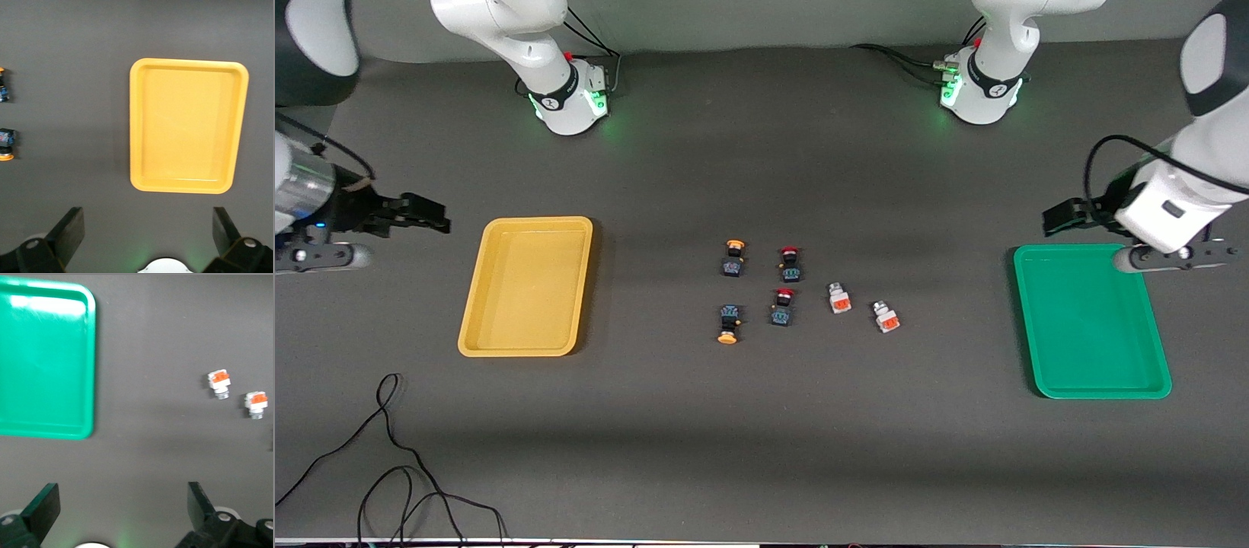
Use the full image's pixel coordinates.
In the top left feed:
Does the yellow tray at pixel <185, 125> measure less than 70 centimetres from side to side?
Yes
